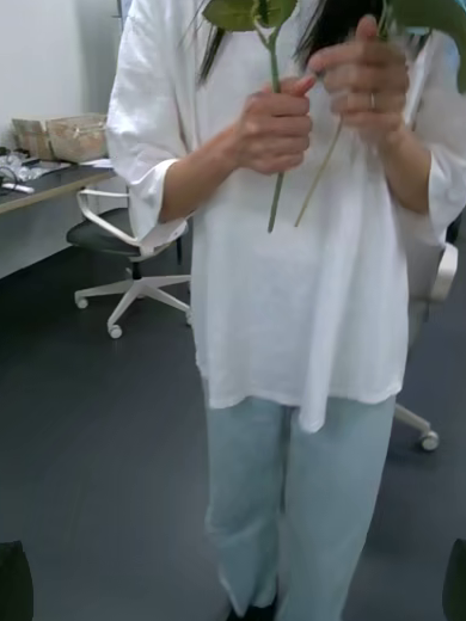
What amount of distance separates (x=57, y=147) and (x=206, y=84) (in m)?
2.291

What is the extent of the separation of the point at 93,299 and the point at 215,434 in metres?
2.010

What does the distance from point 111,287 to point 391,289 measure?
6.903 ft

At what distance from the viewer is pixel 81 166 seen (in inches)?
97.88

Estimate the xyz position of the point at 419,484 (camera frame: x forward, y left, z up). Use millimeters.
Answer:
(1536, -618, -576)

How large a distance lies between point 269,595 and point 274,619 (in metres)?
0.115

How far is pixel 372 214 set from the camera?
535 millimetres

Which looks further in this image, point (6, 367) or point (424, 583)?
point (6, 367)

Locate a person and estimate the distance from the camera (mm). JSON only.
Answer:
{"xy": [304, 297], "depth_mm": 586}

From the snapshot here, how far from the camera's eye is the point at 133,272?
255.6cm

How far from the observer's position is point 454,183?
512mm

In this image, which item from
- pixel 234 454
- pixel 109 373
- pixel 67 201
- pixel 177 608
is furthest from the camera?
pixel 67 201

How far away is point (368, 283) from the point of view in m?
0.569

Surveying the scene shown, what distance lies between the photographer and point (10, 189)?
1.998 m

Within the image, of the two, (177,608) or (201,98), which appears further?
(177,608)

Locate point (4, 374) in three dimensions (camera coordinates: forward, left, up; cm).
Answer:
(200.6, 99.1, -27.8)

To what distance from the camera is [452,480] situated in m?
1.554

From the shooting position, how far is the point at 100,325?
2404 mm
